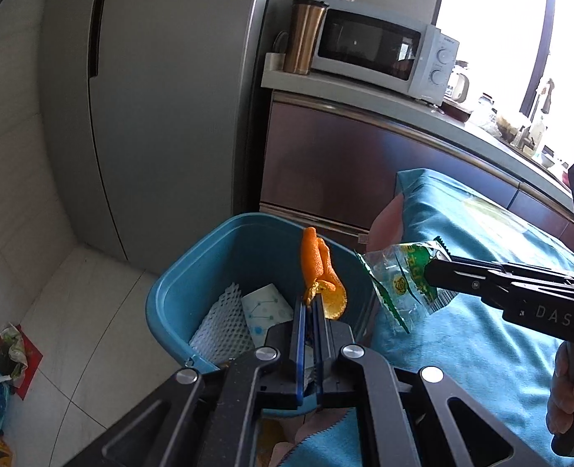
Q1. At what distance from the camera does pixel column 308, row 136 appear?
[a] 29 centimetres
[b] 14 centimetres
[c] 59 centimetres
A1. c

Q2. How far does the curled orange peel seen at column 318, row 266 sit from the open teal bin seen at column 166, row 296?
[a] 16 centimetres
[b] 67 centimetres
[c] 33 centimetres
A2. a

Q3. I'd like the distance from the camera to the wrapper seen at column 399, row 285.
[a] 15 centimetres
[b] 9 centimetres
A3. a

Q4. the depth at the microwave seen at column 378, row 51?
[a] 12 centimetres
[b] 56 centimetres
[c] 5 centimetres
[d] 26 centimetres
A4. b

